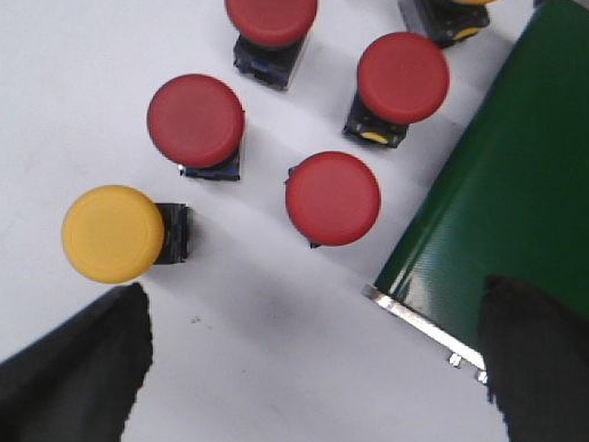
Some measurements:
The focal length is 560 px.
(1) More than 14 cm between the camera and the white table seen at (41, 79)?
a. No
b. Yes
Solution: b
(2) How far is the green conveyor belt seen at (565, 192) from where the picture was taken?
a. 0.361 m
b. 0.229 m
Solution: b
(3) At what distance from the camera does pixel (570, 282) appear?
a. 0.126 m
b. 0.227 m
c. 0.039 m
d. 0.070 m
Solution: b
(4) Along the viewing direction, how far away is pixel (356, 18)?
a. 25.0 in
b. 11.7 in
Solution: b
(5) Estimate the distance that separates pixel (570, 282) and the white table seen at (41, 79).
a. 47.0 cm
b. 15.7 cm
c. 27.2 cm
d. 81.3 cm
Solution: c
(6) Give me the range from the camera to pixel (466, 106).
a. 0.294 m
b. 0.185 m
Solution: a
